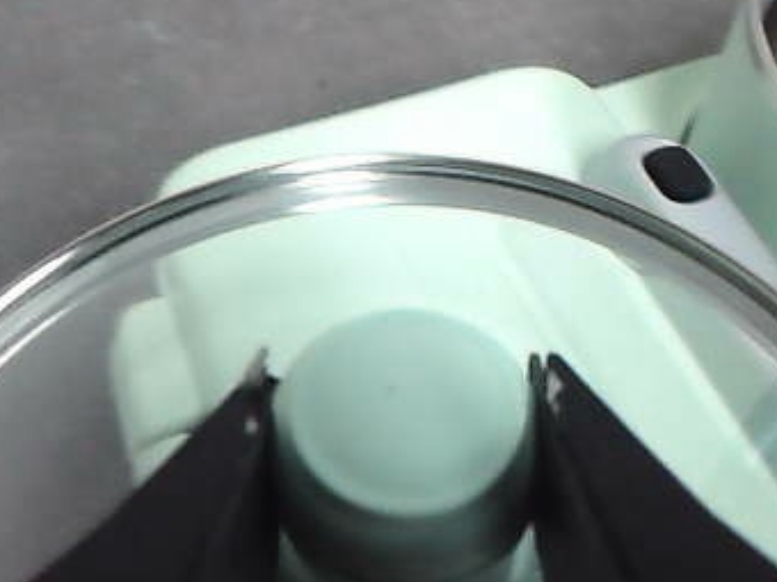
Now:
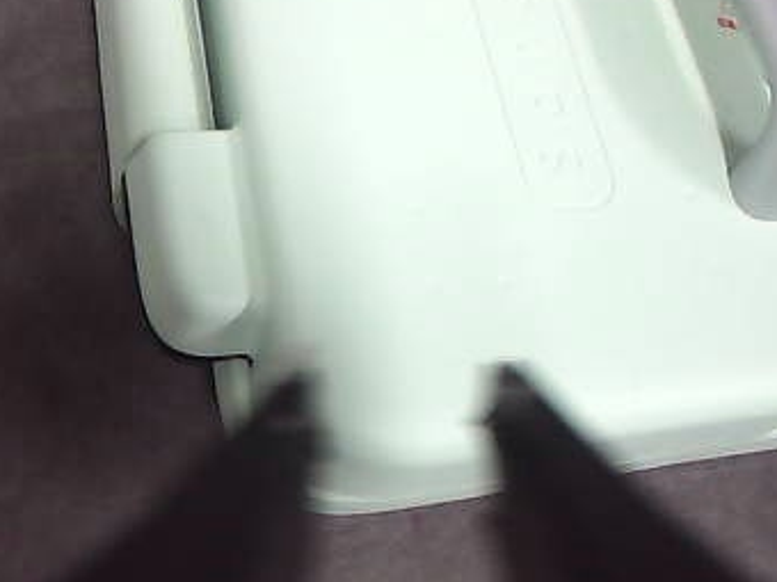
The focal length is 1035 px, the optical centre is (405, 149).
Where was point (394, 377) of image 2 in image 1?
out of view
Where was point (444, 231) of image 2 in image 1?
out of view
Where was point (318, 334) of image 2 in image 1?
out of view
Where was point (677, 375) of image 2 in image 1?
out of view
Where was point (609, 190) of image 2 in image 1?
out of view
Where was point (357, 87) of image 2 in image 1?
out of view
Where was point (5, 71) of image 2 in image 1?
out of view
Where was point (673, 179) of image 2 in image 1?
out of view
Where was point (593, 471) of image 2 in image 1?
on the gripper
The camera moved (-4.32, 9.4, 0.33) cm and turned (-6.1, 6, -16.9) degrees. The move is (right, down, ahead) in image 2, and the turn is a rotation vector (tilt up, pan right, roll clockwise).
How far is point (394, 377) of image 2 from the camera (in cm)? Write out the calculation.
In image 1: out of view, so can't triangulate
Estimated depth ≈ 22.9 cm
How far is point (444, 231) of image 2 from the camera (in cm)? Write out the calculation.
In image 1: out of view, so can't triangulate
Estimated depth ≈ 25.1 cm
